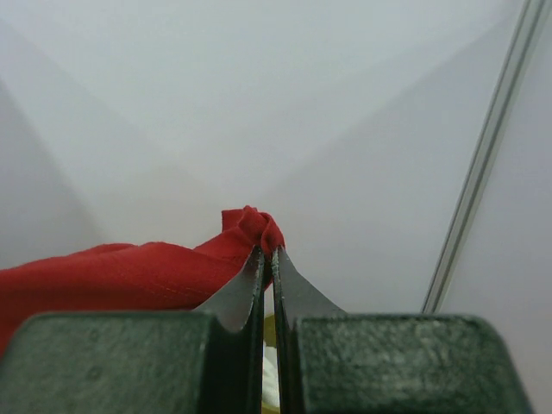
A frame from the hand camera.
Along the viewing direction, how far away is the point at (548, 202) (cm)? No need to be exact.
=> 47 centimetres.
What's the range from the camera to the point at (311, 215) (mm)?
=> 755 millimetres.
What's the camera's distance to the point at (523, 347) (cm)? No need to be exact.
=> 48 centimetres.
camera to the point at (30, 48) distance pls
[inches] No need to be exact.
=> 27 inches.
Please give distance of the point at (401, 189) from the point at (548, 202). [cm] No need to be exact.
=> 26 centimetres.
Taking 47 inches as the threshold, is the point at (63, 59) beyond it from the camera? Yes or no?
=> No.
